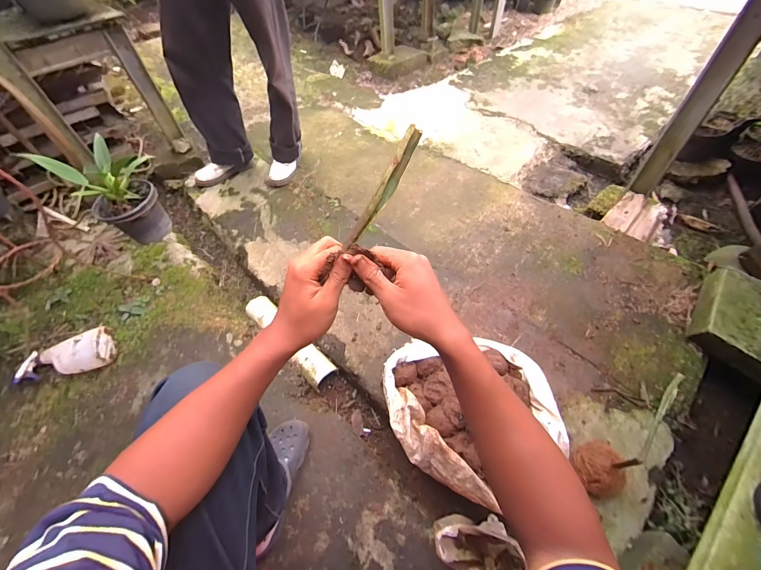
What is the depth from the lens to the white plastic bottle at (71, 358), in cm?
95.7
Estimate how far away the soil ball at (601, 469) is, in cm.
71.5
